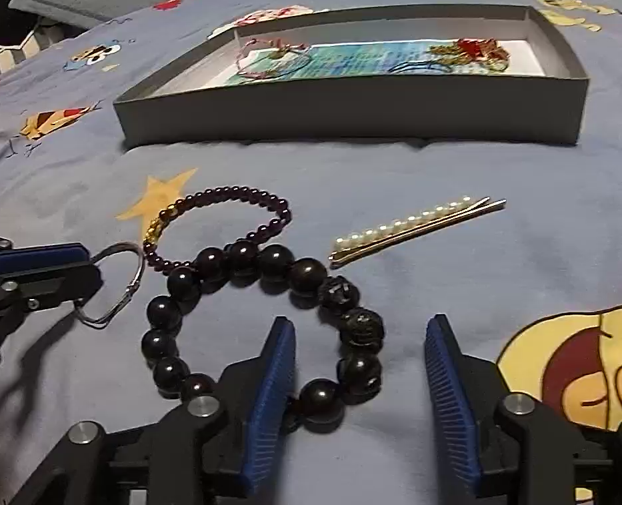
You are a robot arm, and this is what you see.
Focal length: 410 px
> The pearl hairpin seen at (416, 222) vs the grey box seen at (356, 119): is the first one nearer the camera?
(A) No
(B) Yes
B
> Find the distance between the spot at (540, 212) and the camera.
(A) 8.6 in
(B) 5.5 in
B
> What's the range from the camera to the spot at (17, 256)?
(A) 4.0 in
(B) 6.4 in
B
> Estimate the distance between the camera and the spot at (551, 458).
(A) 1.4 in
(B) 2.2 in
B
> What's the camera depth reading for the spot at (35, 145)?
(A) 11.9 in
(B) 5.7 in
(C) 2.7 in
A
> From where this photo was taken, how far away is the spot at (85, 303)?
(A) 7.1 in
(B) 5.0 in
A
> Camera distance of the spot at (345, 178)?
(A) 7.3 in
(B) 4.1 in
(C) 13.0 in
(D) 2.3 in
A
